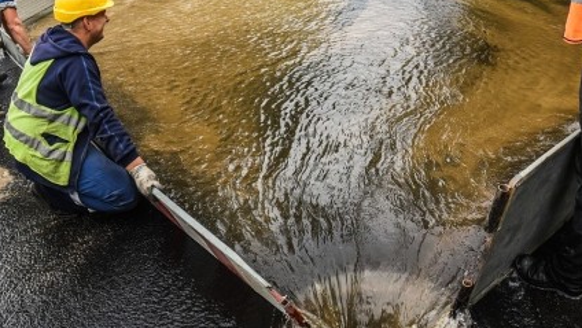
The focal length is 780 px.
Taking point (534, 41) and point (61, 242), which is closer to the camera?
point (61, 242)

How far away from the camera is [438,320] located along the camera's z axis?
3809 millimetres

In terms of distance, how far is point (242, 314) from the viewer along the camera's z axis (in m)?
4.01

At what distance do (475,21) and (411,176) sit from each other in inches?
176

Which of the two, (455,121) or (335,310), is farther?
(455,121)

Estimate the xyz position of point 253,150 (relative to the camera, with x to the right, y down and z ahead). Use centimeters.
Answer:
(-27, -10, 579)

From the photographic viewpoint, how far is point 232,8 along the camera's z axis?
10.0 meters

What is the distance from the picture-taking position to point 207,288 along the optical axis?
4.26 meters

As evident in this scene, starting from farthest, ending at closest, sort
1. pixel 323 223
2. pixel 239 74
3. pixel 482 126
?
1. pixel 239 74
2. pixel 482 126
3. pixel 323 223

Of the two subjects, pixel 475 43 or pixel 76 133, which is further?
pixel 475 43

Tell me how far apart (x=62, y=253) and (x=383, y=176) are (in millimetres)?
2038

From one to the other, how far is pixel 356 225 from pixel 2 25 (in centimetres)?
371

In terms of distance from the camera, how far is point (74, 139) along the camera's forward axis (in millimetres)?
4821

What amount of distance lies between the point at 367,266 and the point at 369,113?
2283 millimetres

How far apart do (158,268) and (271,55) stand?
3841 millimetres

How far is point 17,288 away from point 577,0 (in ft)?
10.7

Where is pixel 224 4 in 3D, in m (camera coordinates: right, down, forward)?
(-0.86, -2.08, 10.29)

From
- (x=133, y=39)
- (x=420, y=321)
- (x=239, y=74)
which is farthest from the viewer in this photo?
(x=133, y=39)

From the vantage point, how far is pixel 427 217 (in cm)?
475

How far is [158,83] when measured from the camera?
7.25 metres

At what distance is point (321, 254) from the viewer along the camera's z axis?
444cm

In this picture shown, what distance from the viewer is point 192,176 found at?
5.45 meters

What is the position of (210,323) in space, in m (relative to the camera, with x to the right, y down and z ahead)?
(-0.38, 0.78, 3.98)
